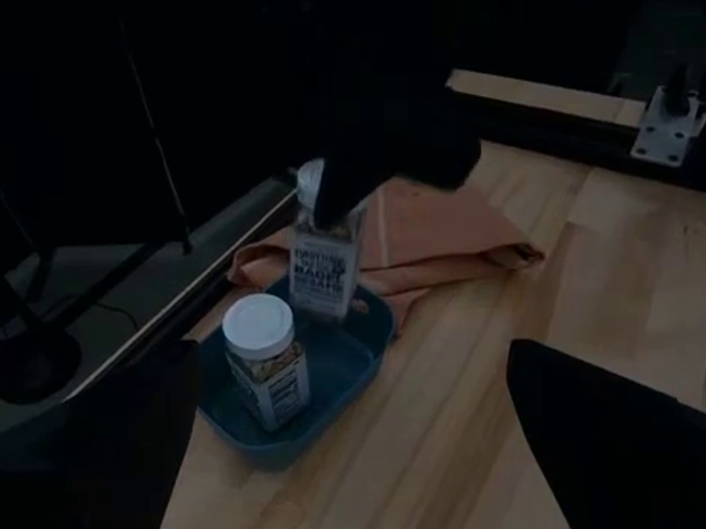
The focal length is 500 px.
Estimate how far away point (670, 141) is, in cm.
57.7
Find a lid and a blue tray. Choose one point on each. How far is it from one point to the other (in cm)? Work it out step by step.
Lid: at (257, 321), depth ≈ 31.3 cm
Blue tray: at (346, 346), depth ≈ 42.5 cm
Difference across the image ≈ 7.0 cm
Depth difference = 42.5 − 31.3 = 11.2 cm
Total distance = √(difference across the image² + depth difference²) = √(7.0² + 11.2²) = 13.2 cm
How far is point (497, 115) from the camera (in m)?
0.67
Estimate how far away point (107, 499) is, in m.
0.07
